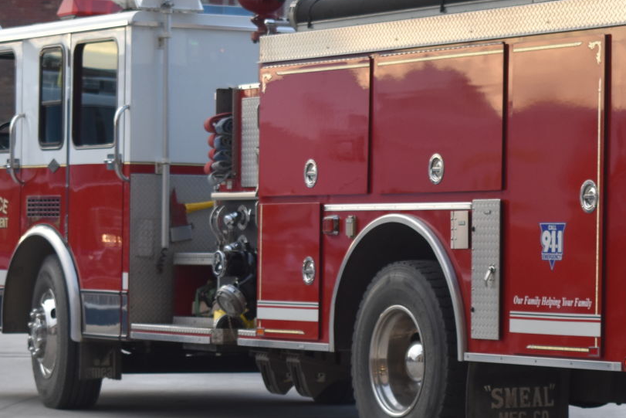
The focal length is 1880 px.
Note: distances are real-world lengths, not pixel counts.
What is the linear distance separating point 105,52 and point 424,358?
401cm

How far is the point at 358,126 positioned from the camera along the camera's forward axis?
1092 cm

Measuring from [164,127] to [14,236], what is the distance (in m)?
1.74

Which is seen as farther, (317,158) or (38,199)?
(38,199)

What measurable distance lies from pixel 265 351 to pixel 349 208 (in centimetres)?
144

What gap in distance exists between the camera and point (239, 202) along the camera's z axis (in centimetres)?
1230

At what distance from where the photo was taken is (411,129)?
1050 centimetres

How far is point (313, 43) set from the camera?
37.3 ft

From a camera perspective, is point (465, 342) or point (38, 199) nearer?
point (465, 342)

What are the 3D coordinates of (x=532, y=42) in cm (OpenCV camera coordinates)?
(114, -87, 977)

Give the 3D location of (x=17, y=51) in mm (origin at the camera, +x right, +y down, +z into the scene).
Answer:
(-2179, -1162, 14175)

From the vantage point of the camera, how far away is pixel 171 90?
516 inches

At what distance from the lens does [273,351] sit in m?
11.9

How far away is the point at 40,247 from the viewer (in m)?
13.9

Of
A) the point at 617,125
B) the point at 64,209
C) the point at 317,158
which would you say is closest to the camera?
the point at 617,125

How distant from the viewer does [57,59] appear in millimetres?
13715

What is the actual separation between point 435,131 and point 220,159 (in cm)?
235

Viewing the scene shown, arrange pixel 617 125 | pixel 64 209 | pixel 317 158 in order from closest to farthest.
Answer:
1. pixel 617 125
2. pixel 317 158
3. pixel 64 209

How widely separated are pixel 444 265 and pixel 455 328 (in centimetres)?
35

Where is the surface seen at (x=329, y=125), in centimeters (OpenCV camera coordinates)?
(10, -49, 1117)

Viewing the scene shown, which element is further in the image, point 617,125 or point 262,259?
point 262,259

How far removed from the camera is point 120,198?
1293cm

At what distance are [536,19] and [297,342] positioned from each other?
2.73m
